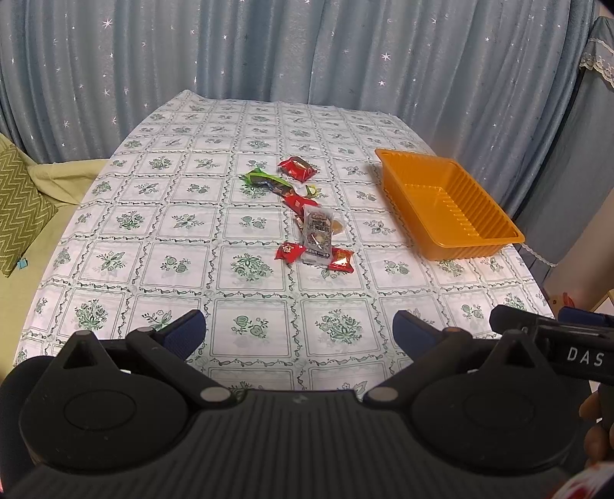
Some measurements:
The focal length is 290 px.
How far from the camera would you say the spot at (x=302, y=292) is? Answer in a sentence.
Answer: The camera is separated from the spot at (x=302, y=292) by 35 centimetres.
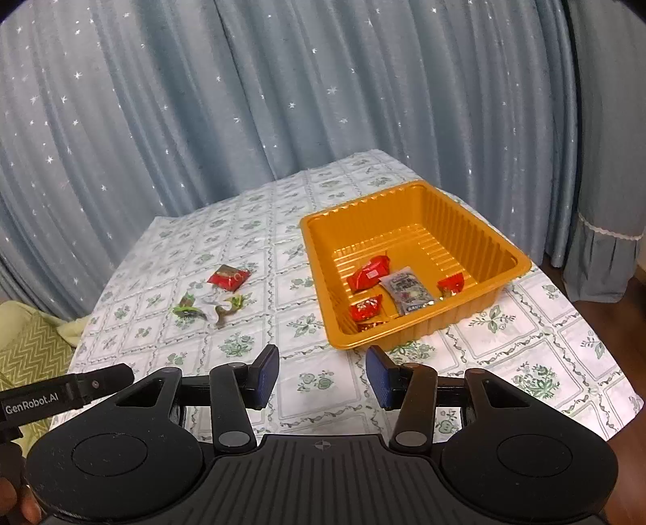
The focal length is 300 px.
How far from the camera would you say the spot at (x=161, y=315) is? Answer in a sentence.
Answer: The camera is separated from the spot at (x=161, y=315) by 49 centimetres.
